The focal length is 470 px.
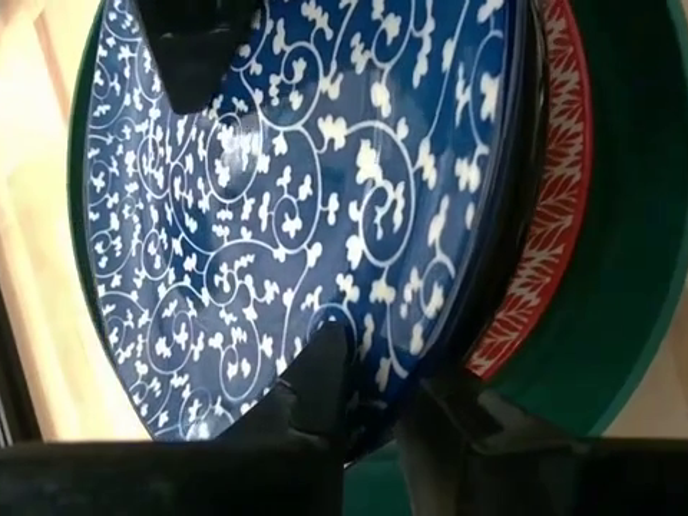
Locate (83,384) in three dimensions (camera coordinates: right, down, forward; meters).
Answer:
(-0.183, 0.089, 0.317)

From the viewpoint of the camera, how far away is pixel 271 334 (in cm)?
12.6

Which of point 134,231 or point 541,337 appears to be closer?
point 541,337

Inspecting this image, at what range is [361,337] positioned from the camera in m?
0.097

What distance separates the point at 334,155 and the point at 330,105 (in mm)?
12

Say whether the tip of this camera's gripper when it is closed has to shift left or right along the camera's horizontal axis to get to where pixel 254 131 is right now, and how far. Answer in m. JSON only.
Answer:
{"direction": "left", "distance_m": 0.032}

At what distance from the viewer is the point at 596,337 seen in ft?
0.465

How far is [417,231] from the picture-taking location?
8.9cm

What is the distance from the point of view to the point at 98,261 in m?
0.186

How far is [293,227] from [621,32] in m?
0.107

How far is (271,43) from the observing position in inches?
5.00

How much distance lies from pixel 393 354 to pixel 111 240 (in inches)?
5.63

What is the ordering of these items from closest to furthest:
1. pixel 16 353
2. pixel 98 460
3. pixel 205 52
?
pixel 98 460, pixel 205 52, pixel 16 353

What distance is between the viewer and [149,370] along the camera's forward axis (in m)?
0.163

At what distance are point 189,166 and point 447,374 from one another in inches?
4.60

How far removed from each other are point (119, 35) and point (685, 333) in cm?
21.9

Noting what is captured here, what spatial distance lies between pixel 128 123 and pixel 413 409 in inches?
6.25

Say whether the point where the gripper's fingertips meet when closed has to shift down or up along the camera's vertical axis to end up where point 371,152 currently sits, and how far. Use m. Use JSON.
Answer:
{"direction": "up", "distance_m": 0.043}

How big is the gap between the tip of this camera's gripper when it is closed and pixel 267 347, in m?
0.033

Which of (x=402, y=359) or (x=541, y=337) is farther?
(x=541, y=337)

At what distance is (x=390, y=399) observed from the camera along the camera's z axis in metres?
0.086

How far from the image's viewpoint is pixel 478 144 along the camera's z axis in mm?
79

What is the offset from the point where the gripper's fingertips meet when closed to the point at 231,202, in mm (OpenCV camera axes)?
(-41, -37, 33)

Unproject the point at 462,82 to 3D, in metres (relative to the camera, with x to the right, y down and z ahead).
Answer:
(0.020, -0.030, 0.081)

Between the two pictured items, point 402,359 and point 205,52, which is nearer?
point 402,359

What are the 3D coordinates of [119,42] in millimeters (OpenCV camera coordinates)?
(-87, -83, 176)

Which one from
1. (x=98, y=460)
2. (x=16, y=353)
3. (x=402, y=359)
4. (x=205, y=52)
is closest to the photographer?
(x=98, y=460)
